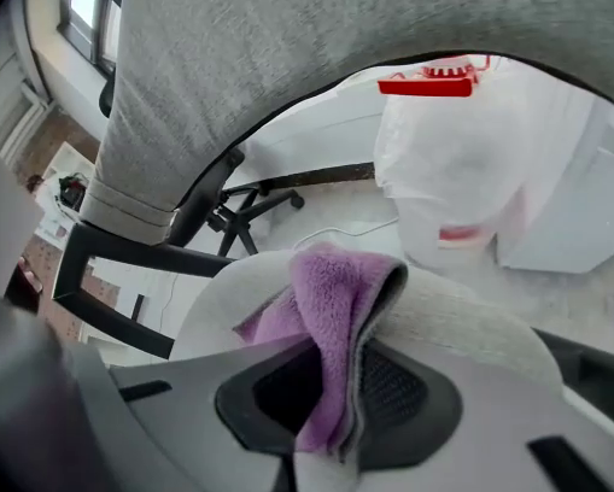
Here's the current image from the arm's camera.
1. The white bag at x=481, y=171 farther than the cloth at x=334, y=329 by?
A. 0.10 meters
B. 0.06 meters
A
2. Report the point-to-point distance between the white bag at x=481, y=171 and pixel x=491, y=282.
A. 0.39 meters
B. 0.22 meters
A
3. Compute the depth of pixel x=279, y=171 in camera coordinates.
A. 0.71 meters
B. 1.05 meters
B
4. What distance separates pixel x=363, y=230 from the camera?
A. 0.74 meters
B. 0.36 meters
A
5. Which of these is closer to the viewer: pixel x=305, y=183 or pixel x=183, y=226?
A. pixel x=305, y=183
B. pixel x=183, y=226
B
6. Order pixel x=491, y=282 and pixel x=451, y=208 by distance to the camera: which is closest?
A. pixel x=491, y=282
B. pixel x=451, y=208
B
7. Tell me how far into the scene pixel x=484, y=158 sits, measured from the camera.
A. 0.08 meters
B. 0.17 meters
C. 0.04 meters
D. 0.35 meters
B
